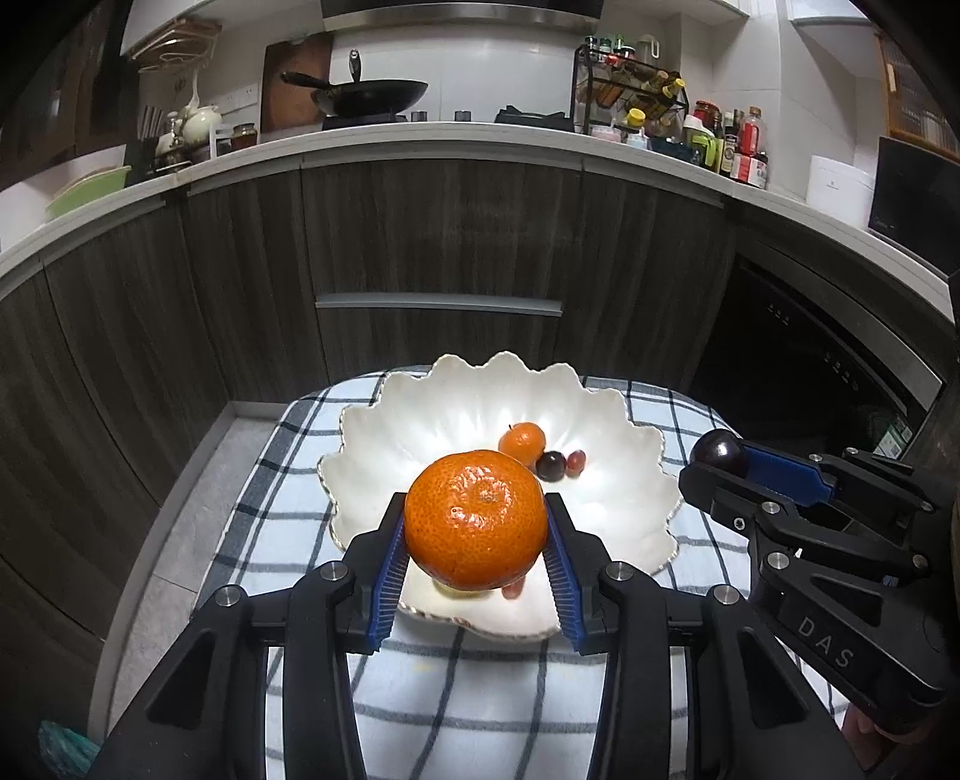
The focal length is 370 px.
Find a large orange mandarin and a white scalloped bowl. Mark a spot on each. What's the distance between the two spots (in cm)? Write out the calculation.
Large orange mandarin: pixel (474, 513), depth ≈ 9.6 cm
White scalloped bowl: pixel (461, 407), depth ≈ 37.7 cm
Gap across the image ≈ 3.3 cm
Depth gap = 37.7 - 9.6 = 28.1 cm
Distance = √(gap across the image² + depth gap²) = √(3.3² + 28.1²) = 28.3 cm
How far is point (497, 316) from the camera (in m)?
0.830
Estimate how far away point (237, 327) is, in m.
0.837
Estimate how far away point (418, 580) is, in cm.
24.1
